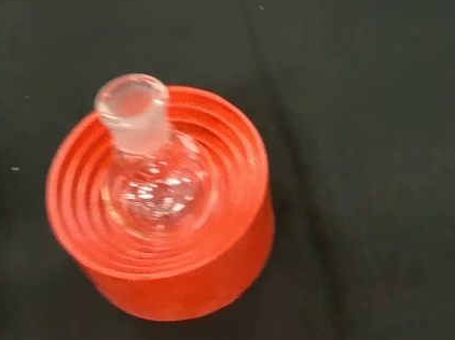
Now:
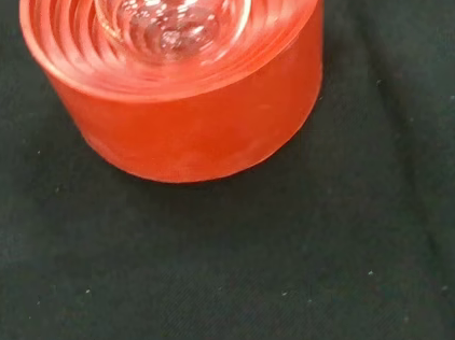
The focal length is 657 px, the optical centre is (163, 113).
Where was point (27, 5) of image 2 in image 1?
[54, 195]
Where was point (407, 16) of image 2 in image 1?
[336, 182]
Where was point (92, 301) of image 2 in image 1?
out of view
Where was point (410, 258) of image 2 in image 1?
out of view
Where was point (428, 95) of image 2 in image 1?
[351, 248]
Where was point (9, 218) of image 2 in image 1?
out of view
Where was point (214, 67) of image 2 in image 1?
[192, 239]
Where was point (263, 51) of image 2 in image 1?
[225, 235]
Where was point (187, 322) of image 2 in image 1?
out of view
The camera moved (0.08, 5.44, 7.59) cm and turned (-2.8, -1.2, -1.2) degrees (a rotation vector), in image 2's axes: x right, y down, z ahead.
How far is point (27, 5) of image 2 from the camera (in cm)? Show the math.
Same point in image 1: (54, 195)
Lens distortion: small
Without the rotation = (54, 195) rotated by (2.8, 1.2, 1.2) degrees = (67, 160)
Parallax in y = 160 − 5 = 155 px
Pixels from centre = 160 − 113 = 47 px
Depth = (focal length × move down − pixels from centre × move ahead) ÷ parallax = (657 × 5.44 − 47 × 7.59) ÷ 155 = (3574.08 − 356.73) ÷ 155 = 3217.35 ÷ 155 = 20.8 cm
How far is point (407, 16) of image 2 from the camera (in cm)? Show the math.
Same point in image 1: (336, 182)
Lens distortion: small
Without the rotation = (336, 182) rotated by (2.8, 1.2, 1.2) degrees = (349, 154)
Parallax in y = 154 − 16 = 138 px
Pixels from centre = 154 − 113 = 41 px
Depth = (focal length × move down − pixels from centre × move ahead) ÷ parallax = (657 × 5.44 − 41 × 7.59) ÷ 138 = (3574.08 − 311.19) ÷ 138 = 3262.89 ÷ 138 = 23.6 cm
